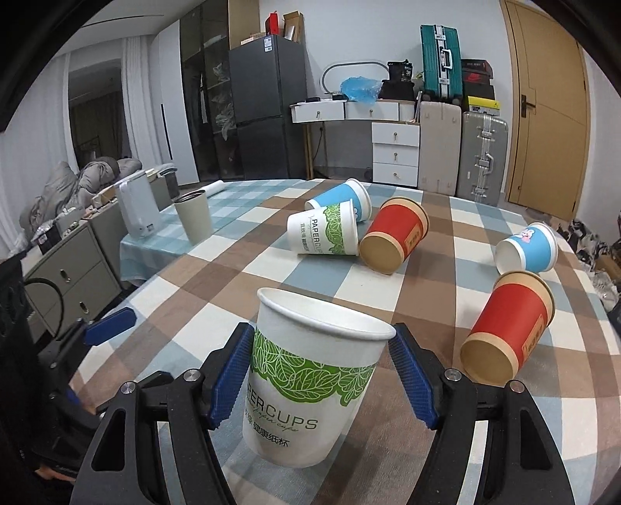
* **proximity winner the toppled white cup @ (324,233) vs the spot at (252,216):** toppled white cup @ (324,233)
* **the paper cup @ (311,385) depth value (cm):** 8.2
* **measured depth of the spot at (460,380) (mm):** 67
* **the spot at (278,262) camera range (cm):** 31.1
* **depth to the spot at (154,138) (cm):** 238.9
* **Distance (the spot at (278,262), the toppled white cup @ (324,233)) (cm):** 7.7
